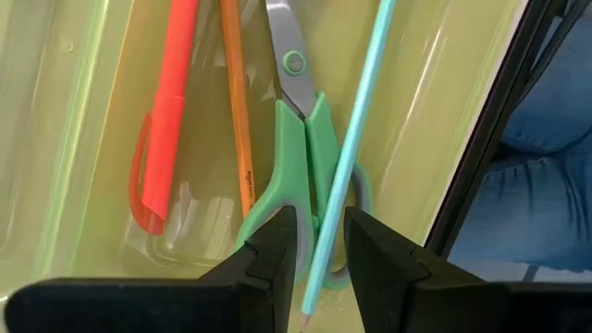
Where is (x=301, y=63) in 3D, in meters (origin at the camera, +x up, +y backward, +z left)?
(0.050, -0.141, -0.001)

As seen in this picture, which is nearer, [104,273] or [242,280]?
[242,280]

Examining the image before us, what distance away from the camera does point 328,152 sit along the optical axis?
0.488 ft

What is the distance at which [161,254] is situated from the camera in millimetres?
152

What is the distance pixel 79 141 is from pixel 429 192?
188 millimetres

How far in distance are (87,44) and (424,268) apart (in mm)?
149

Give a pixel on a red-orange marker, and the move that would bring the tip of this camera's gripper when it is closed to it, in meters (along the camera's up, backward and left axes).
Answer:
[171, 103], offset (0.048, -0.019, 0.065)

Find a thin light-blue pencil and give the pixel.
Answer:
(356,139)

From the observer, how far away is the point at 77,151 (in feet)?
0.432

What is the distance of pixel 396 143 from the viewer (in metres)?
0.172

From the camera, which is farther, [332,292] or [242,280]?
[332,292]

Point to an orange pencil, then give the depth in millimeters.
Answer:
(239, 121), 140 millimeters

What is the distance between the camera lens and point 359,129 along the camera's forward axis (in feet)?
0.486

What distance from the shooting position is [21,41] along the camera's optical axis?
11.8 cm

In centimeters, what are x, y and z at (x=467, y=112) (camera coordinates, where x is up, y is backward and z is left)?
(3.4, -17.8, -10.2)

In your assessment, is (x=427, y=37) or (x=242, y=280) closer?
(x=242, y=280)

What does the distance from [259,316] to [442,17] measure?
178 millimetres

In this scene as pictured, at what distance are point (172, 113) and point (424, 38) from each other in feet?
0.444

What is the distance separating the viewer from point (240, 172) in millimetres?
146

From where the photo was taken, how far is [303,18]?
143mm
